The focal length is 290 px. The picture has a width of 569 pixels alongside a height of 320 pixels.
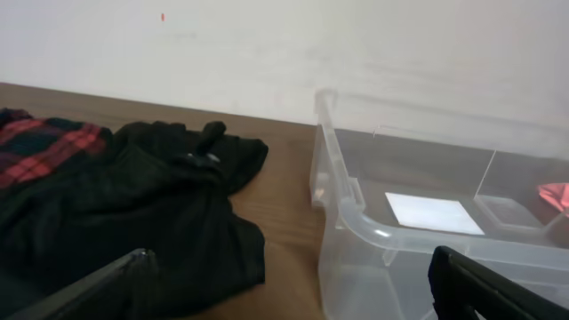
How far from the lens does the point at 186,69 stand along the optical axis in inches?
22.53

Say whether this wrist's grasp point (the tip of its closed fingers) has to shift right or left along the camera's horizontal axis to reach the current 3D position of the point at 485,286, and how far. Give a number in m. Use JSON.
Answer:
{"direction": "right", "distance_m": 0.048}

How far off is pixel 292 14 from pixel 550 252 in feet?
1.631

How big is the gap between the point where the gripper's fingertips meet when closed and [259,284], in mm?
202

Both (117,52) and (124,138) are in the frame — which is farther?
(117,52)

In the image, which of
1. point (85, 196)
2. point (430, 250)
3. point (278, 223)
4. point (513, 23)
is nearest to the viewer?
point (430, 250)

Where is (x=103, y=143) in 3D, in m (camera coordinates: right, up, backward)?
(-0.244, 0.023, -0.382)

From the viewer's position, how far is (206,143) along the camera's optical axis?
1.249 ft

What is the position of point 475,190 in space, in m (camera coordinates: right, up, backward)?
(0.307, -0.049, -0.465)

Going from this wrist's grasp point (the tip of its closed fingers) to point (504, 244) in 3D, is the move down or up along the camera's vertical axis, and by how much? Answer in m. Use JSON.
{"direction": "down", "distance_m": 0.020}

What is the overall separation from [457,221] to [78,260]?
0.437 m

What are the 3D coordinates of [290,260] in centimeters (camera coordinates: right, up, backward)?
(0.4, -10.6, -30.7)

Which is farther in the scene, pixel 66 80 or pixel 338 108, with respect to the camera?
pixel 66 80

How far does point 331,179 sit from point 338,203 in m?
0.038

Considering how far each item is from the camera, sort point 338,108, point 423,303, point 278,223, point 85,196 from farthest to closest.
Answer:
point 338,108
point 278,223
point 85,196
point 423,303

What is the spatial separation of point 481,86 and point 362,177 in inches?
14.66

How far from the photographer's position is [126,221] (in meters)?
0.257

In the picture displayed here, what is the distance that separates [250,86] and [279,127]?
0.103 meters

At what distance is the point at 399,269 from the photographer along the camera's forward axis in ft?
0.610

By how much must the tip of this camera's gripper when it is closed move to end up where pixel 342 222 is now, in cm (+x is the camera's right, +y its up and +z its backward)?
(3.8, -0.7, -9.4)

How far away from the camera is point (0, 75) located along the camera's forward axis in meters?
0.572

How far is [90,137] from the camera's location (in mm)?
382

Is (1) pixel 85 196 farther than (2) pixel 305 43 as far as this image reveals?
No

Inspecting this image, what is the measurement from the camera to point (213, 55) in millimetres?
559

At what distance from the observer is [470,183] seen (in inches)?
18.11

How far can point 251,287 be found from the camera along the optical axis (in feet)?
0.822

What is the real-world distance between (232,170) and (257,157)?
7.5cm
